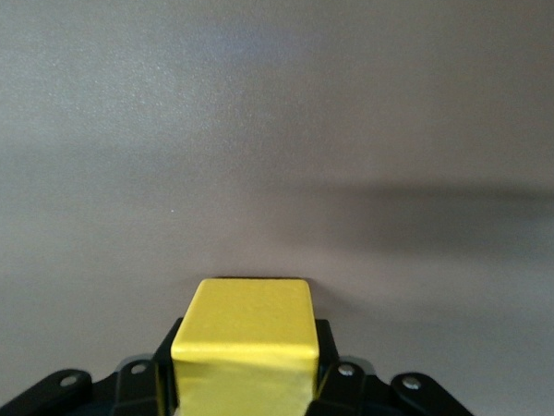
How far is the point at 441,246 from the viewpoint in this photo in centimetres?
16.6

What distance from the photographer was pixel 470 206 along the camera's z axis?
0.535ft

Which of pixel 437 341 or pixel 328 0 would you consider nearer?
pixel 328 0

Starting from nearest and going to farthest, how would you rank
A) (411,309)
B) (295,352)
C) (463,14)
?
(295,352) → (463,14) → (411,309)

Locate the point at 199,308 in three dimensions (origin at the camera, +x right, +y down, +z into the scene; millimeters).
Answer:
(-30, 39, 141)

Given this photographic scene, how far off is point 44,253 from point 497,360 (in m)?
0.23

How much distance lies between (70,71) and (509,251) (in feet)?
0.71

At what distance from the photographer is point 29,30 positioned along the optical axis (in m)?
0.16

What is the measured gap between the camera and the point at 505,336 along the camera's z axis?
0.17 metres

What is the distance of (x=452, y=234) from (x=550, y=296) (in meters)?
0.06

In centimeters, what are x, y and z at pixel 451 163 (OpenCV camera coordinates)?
(7.8, -2.0, 16.0)

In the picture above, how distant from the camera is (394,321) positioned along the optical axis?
17.3 centimetres

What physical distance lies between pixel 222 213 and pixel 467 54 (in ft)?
0.42

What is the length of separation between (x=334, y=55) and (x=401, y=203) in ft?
0.24

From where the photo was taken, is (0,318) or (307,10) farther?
(0,318)

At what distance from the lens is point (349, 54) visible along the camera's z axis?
15.4 cm

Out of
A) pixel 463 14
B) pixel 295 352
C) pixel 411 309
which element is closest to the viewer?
pixel 295 352

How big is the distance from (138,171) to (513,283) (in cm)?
18.5

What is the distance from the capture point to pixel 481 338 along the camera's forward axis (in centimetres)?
17.3

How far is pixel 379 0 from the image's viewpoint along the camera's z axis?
0.493ft

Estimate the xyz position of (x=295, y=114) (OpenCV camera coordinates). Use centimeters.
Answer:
(0.8, -4.2, 15.9)

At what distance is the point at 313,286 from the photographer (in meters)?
0.17

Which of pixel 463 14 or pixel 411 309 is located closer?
pixel 463 14
